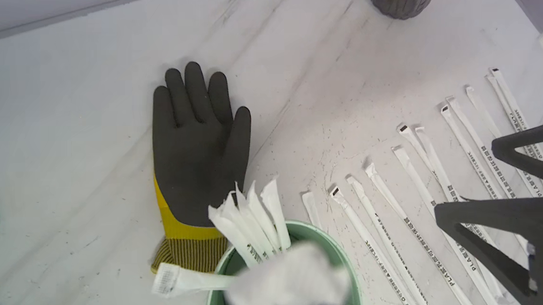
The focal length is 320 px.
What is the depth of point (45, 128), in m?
0.374
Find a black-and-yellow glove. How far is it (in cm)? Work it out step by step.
Position in the image: (202, 140)
Edges: (154, 167), (246, 168)
Size in pixels = √((246 - 154)² + (168 - 167)²) = 92 px
Real size ≈ 10.3 cm
Depth = focal length × real size / size in pixels = 320 × 10.3 / 92 = 35.8 cm
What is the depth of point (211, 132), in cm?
38.4
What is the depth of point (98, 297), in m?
0.329
